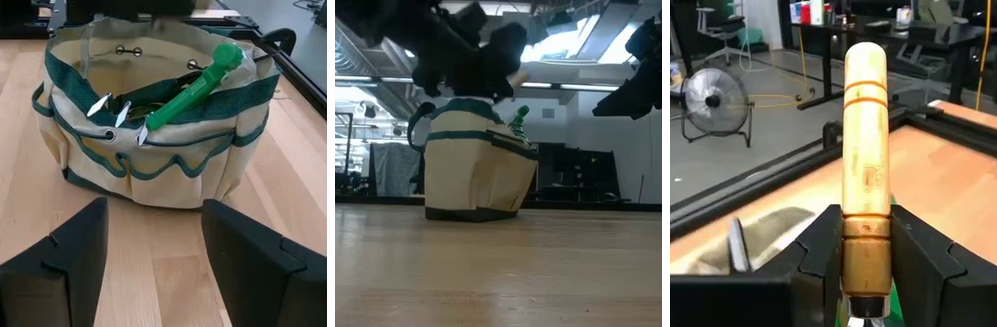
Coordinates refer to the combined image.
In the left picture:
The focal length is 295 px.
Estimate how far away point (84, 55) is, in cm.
23.5
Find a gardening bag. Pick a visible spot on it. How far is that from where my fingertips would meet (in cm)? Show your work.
Where the fingertips would meet: pixel (160, 213), depth ~ 10.9 cm
Gardening bag: pixel (155, 136), depth ~ 21.2 cm
Ahead = object depth - fingertip depth = 21.2 - 10.9 = 10.3 cm
Right of the fingertips ~ 0.7 cm
Down from the fingertips ~ -3.8 cm
Straight-line distance = sqrt(ahead**2 + right**2 + down**2) = sqrt(10.3**2 + 0.7**2 + (-3.8)**2) = 11.0 cm
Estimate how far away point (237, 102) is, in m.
0.204
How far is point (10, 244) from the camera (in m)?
0.264
